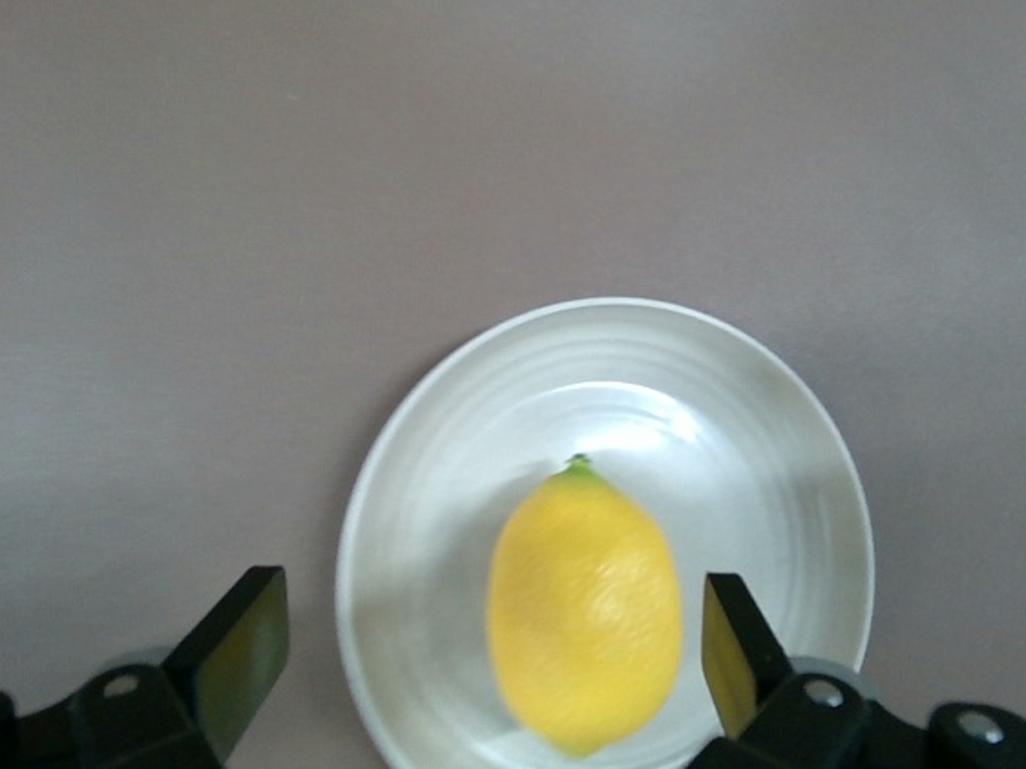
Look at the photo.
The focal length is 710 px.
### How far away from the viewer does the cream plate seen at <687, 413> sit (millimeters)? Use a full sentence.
The cream plate seen at <687, 413> has a depth from the camera of 278 mm.

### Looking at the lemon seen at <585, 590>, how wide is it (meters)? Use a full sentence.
The span of the lemon seen at <585, 590> from edge to edge is 0.069 m.

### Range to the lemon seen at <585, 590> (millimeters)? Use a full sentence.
From the viewpoint of this photo, the lemon seen at <585, 590> is 207 mm away.

